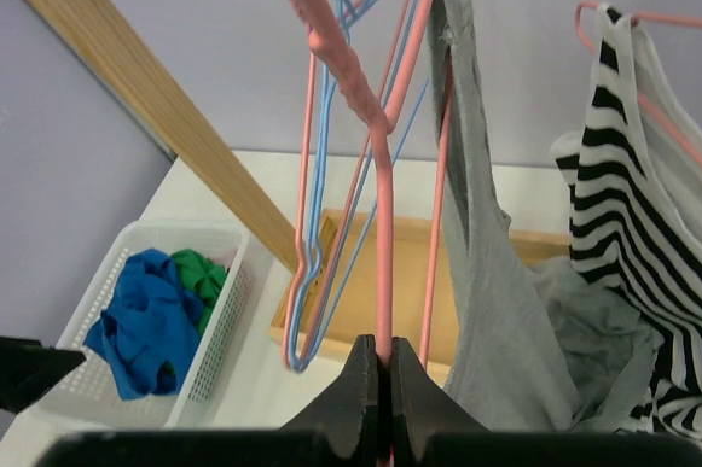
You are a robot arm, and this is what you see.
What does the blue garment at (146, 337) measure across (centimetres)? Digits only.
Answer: 13.5
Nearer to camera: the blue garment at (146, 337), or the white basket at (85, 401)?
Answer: blue garment
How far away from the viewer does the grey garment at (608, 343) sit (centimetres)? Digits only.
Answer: 56.7
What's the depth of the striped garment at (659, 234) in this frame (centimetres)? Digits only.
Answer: 41.8
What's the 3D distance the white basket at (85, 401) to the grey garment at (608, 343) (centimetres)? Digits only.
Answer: 78.3
